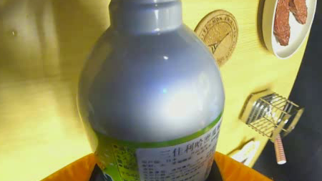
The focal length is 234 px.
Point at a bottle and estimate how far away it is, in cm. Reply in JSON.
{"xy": [150, 97], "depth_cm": 7.3}
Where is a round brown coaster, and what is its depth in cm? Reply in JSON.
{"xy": [217, 36], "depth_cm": 30.7}
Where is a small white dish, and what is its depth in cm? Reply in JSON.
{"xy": [289, 9], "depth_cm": 38.4}
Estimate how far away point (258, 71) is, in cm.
41.0
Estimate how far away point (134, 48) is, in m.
0.078
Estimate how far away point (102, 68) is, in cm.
8.0
